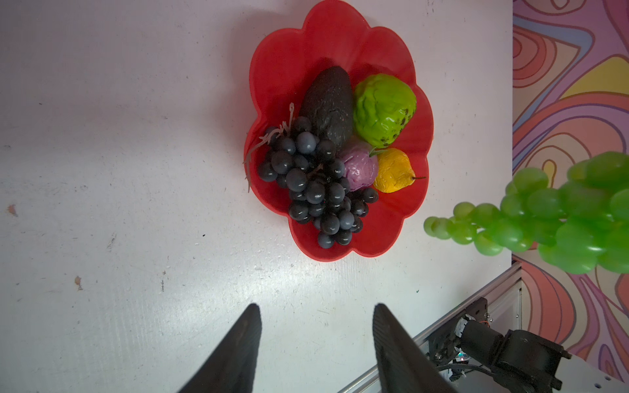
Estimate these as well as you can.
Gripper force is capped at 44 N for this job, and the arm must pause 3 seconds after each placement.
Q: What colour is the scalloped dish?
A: Bright red
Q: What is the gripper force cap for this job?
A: 44 N
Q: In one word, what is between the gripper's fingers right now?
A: Nothing
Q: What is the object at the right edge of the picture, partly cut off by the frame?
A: It is a bunch of bright green grapes that look artificial.
